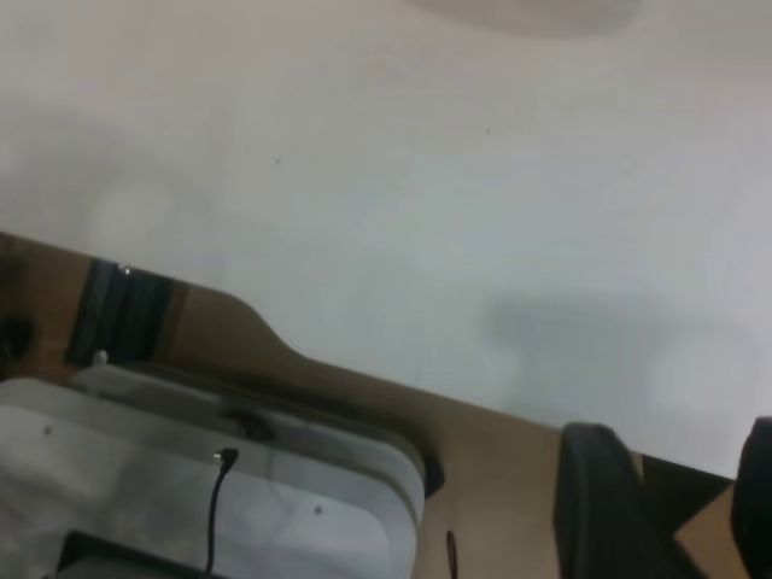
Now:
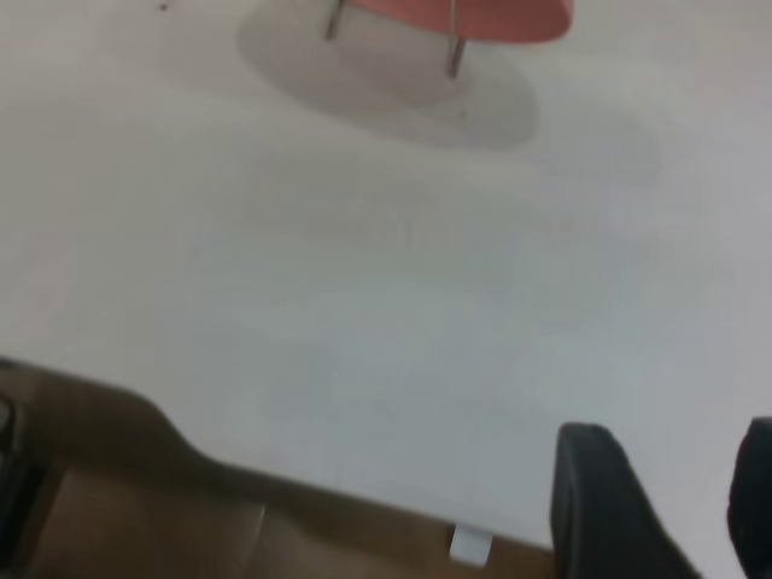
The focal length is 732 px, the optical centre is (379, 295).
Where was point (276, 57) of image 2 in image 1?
out of view
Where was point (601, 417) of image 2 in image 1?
[682, 325]
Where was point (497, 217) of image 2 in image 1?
[590, 109]
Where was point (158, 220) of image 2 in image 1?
[240, 124]
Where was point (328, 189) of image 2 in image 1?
[408, 84]
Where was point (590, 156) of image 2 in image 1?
[704, 29]
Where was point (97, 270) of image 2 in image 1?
[188, 179]
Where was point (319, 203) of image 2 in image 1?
[398, 100]
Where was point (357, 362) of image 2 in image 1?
[437, 270]
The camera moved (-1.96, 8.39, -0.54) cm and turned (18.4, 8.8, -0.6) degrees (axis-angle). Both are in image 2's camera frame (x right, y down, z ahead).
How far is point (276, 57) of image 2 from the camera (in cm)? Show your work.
Match in image 1: out of view, so can't triangulate
Estimated depth ≈ 48.2 cm
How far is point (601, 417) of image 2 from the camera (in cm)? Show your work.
Match in image 1: (682, 325)
Lens distortion: small
With the camera's turn undone = (682, 325) rotated by (-18.4, -8.8, 0.6) degrees = (570, 567)
Disparity in y = 567 - 417 = 150 px
Pixels from centre = 567 - 295 = 272 px
Depth = (focal length * move down - pixels from centre * move ahead) / disparity = (732 * 8.39 - 272 * (-0.54)) / 150 = (6141.48 - (-146.88)) / 150 = 6288.36 / 150 = 41.9 cm
